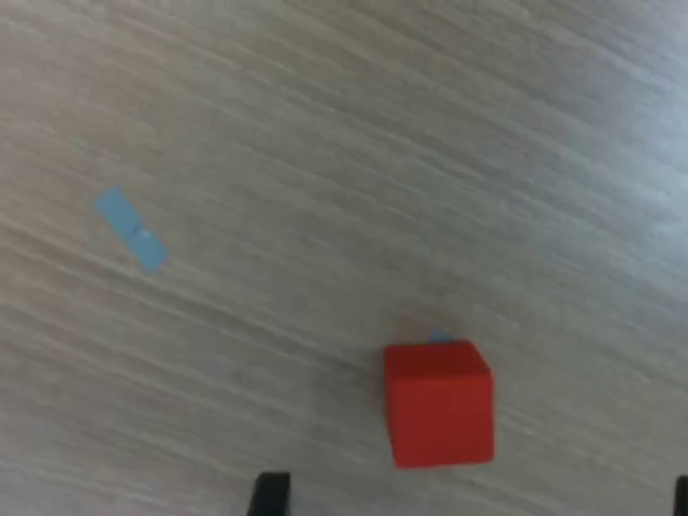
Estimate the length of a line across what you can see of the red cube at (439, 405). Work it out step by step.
Real size ~ 3.2 cm
Endpoints: (435, 344), (444, 464)
Size in the image = sqrt((444 - 435)**2 + (464 - 344)**2) = 120 px
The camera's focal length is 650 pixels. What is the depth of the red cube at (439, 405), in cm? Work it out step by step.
Distance from the camera = focal length * real size / size in the image = 650 * 3.2 / 120 = 17.3 cm
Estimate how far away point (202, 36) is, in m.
0.167
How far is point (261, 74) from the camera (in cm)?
17.0
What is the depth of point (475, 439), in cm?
16.8
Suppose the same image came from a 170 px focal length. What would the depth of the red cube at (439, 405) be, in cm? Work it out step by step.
Distance from the camera = focal length * real size / size in the image = 170 * 3.2 / 120 = 4.5 cm
